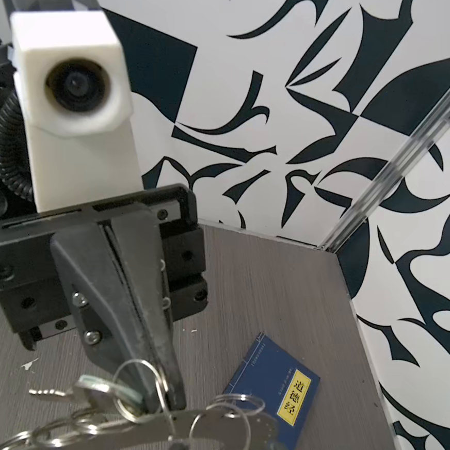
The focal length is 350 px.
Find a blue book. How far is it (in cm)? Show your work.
Position in the image: (270, 376)
Opposite edges: (240, 364), (307, 416)
Size in pixels = sqrt((307 - 240)^2 + (416 - 364)^2) = 85 px
Real size: about 13.2 cm
Depth = focal length * real size / size in pixels = 350 * 13.2 / 85 = 54.4 cm
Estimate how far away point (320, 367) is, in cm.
65.0
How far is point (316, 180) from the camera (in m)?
0.784
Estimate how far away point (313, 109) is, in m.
0.656
